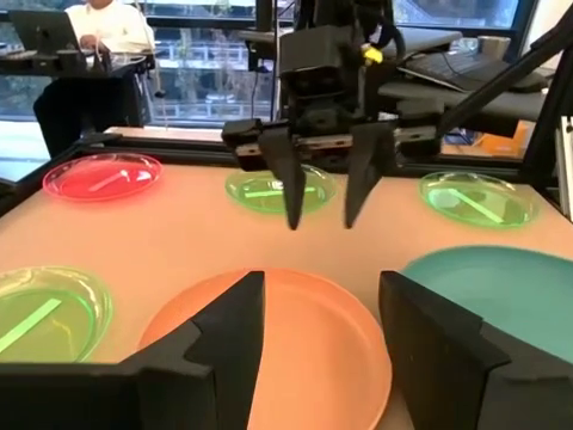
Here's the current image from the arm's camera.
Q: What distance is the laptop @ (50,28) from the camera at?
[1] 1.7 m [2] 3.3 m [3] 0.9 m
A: [1] 1.7 m
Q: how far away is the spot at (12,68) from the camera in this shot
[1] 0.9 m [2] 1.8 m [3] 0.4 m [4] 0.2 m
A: [2] 1.8 m
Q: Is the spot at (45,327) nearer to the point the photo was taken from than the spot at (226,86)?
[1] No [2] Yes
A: [2] Yes
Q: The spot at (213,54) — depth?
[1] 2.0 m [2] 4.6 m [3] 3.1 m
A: [3] 3.1 m
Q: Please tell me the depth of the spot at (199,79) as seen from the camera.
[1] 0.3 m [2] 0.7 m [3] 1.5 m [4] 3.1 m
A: [4] 3.1 m
